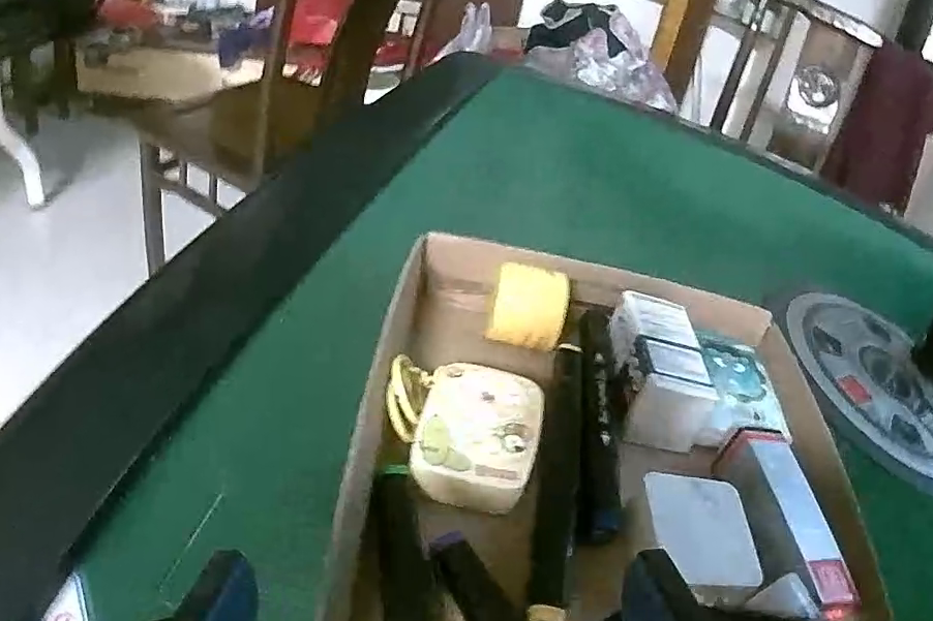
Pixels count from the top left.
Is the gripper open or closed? The gripper is open.
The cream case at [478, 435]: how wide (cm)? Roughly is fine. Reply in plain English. Maybe 5 centimetres.
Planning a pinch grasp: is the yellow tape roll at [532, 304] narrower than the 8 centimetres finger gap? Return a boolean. True
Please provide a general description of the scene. An open cardboard tray holding assorted small items, including a yellow roll, dark stick-like objects and several small boxes, rests on a green surface with a black border. A grey wheel-like object lies to the right of the tray. Wooden chairs, plastic bags and other belongings are visible in the background.
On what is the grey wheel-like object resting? The grey wheel-like object is resting on the green surface.
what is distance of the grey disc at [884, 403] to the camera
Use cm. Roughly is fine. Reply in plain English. I'd estimate 34 centimetres.
